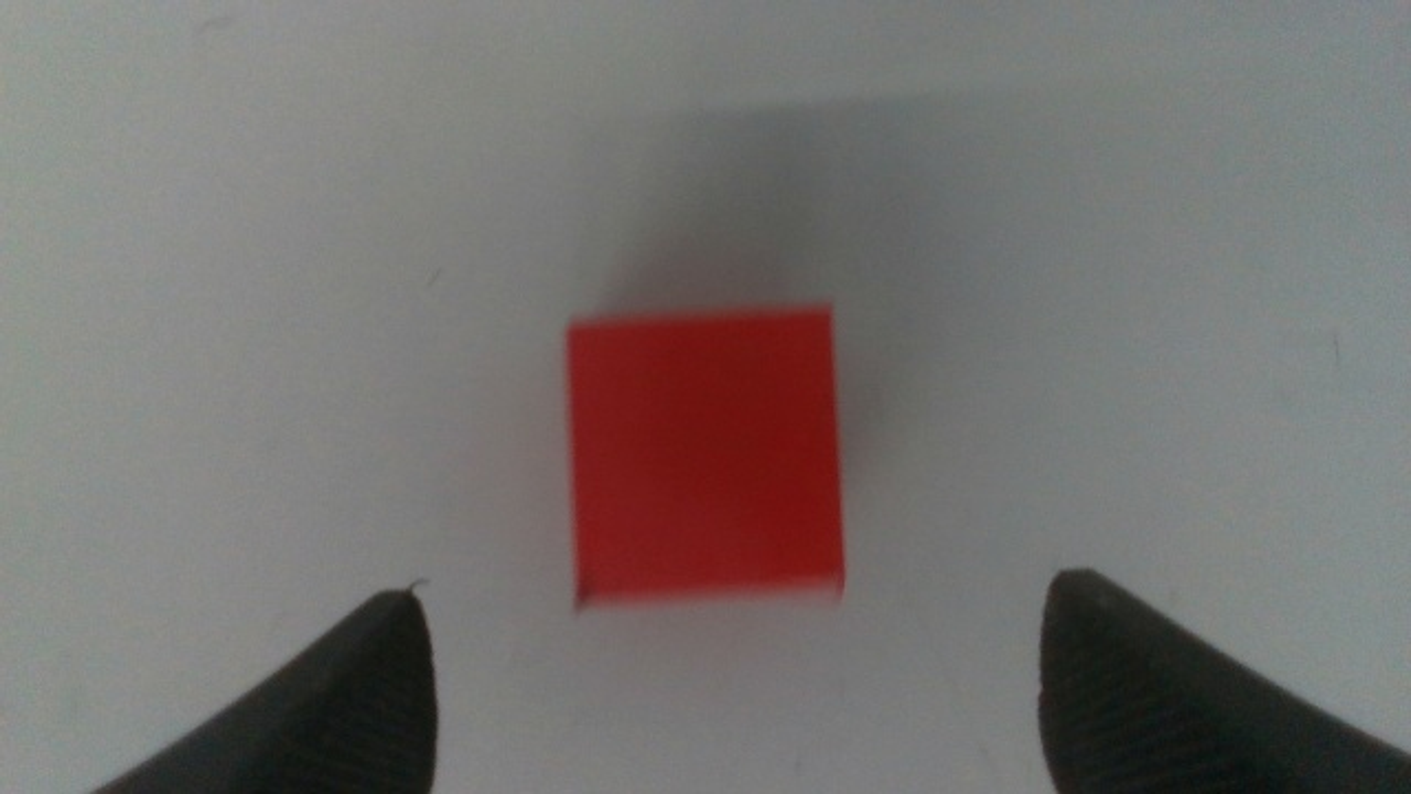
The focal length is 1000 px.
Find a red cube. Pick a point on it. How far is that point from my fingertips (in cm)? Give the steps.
Where the fingertips would meet: at (747, 641), depth ~ 11.9 cm
Red cube: at (702, 404), depth ~ 17.6 cm
Ahead = object depth - fingertip depth = 17.6 - 11.9 = 5.7 cm
Right of the fingertips ~ -0.6 cm
Down from the fingertips ~ -2.8 cm
Total distance = sqrt(ahead**2 + right**2 + down**2) = sqrt(5.7**2 + (-0.6)**2 + (-2.8)**2) = 6.4 cm
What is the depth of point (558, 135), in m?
0.231
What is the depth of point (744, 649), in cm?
23.1
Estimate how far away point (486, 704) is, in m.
0.228
